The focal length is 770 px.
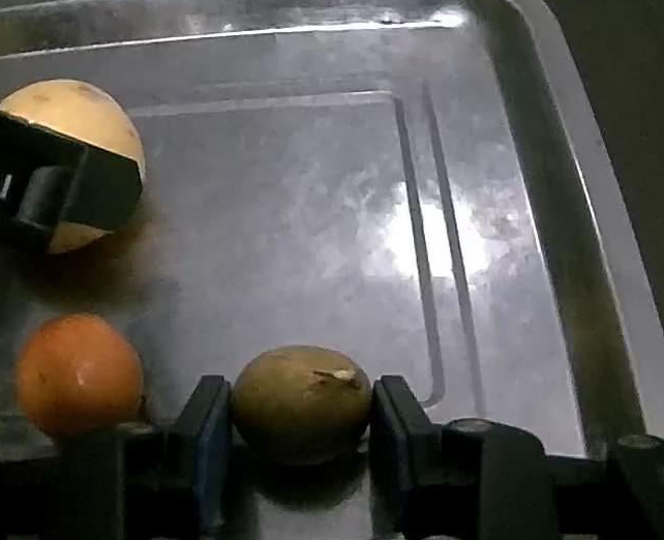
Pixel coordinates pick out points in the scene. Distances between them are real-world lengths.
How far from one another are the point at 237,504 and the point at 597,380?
0.08 m

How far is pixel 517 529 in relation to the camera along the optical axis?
7.5 cm

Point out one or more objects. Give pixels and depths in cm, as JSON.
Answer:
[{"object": "brown fruit", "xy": [301, 405], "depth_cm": 13.3}]

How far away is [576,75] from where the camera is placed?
0.21 metres

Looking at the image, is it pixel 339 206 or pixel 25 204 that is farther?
pixel 339 206

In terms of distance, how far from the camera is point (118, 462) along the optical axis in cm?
8.6

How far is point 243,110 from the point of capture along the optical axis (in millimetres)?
222

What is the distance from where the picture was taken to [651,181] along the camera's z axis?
0.20 metres

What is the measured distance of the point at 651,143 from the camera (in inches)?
8.37

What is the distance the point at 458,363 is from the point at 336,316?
0.03 metres

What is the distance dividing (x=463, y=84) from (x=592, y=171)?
0.186ft

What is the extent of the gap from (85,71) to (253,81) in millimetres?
57

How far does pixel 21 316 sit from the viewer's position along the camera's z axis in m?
0.18

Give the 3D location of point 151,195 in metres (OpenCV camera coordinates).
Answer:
(-0.050, -0.020, 0.205)

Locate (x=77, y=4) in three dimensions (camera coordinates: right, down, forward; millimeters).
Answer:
(-85, -88, 233)

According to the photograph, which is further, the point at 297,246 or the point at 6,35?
the point at 6,35

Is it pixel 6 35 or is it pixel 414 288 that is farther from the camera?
pixel 6 35

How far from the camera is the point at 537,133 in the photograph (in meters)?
0.20
